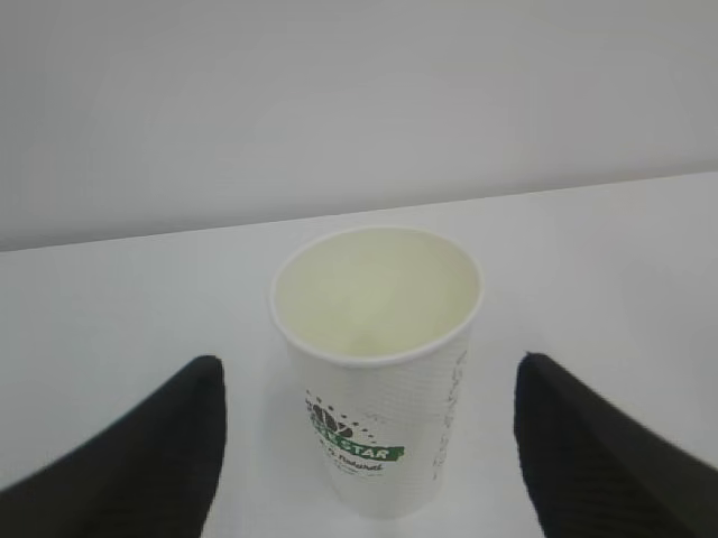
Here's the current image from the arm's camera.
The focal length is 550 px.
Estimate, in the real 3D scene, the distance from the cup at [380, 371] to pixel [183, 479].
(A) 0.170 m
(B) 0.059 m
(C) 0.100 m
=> C
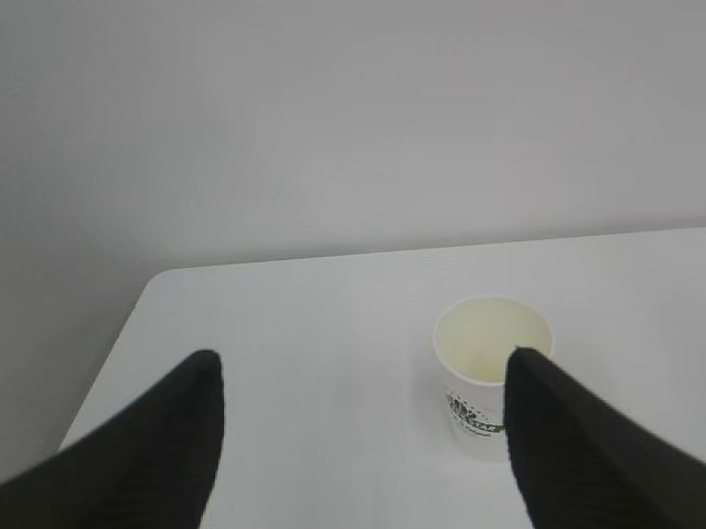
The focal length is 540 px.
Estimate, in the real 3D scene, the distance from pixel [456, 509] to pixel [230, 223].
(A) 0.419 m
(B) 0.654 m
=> A
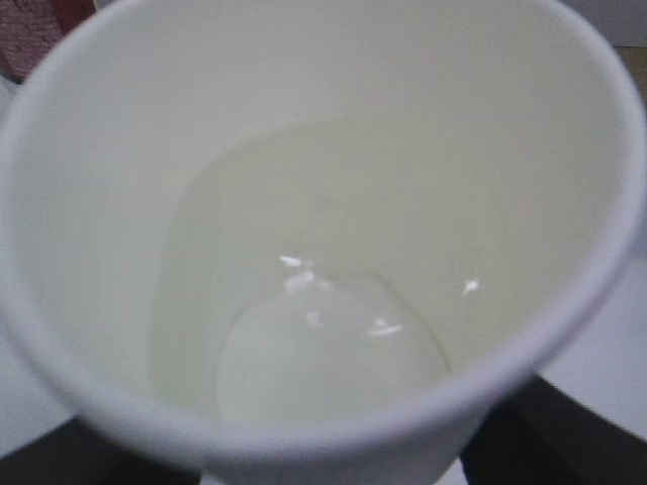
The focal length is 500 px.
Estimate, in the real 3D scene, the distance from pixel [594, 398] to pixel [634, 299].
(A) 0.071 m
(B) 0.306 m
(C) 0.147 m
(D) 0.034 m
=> A
